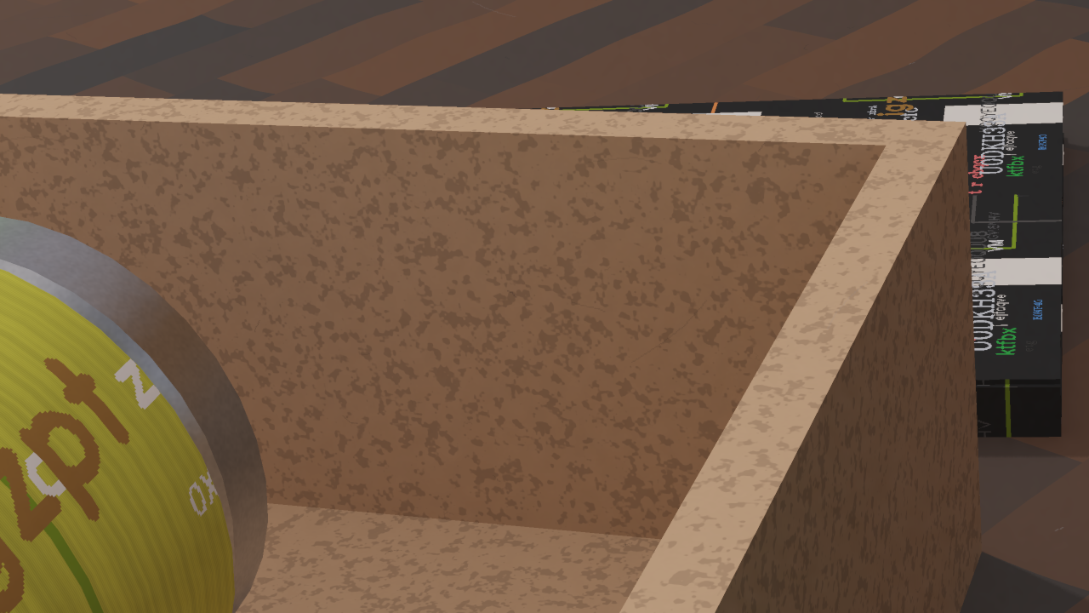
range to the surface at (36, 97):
16.8 in
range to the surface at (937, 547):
14.5 in
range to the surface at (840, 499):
12.2 in
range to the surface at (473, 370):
16.1 in
